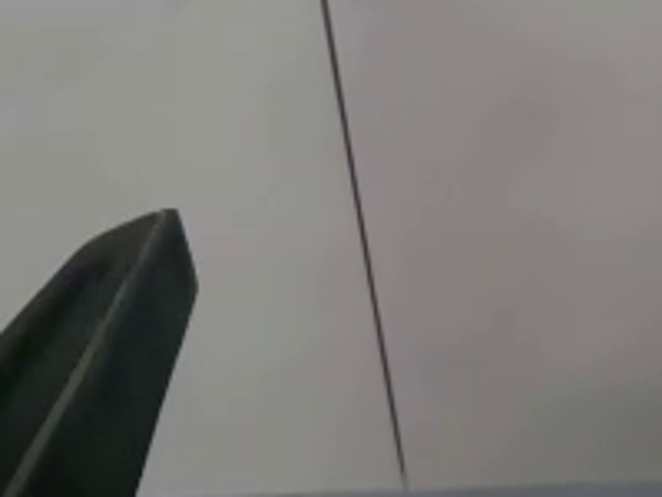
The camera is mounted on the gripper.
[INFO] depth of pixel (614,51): 0.518 m
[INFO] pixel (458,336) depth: 0.663 m
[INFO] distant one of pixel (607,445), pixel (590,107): pixel (607,445)
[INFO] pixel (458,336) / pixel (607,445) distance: 0.154 m
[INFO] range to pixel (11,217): 0.613 m
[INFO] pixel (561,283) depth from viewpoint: 0.626 m
